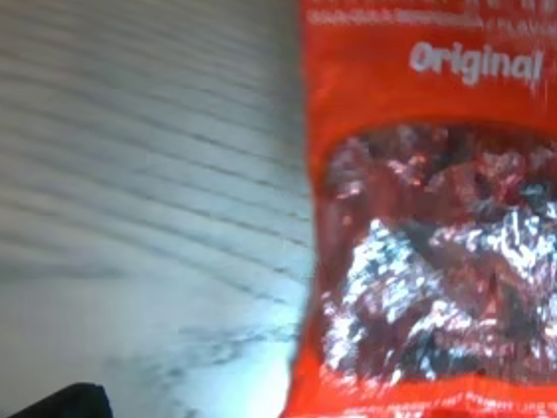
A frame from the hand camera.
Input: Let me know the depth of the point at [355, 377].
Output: Roughly 17.0 centimeters
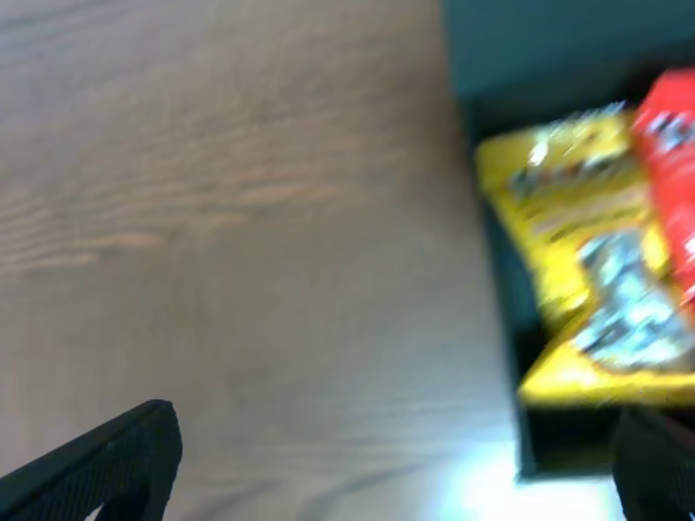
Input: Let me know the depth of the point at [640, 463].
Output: Roughly 8.0 centimeters
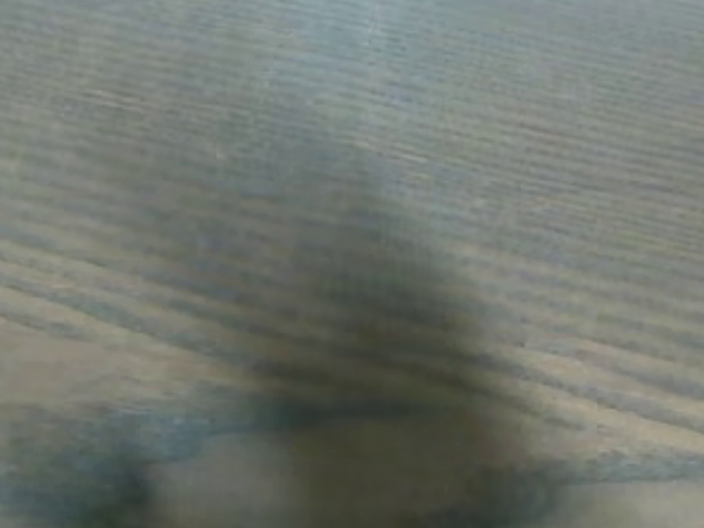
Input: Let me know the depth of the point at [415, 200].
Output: Roughly 23.3 centimeters
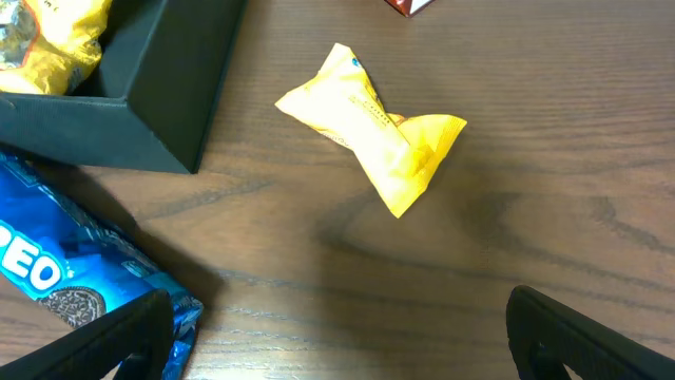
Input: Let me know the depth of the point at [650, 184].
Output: Roughly 21.6 centimeters
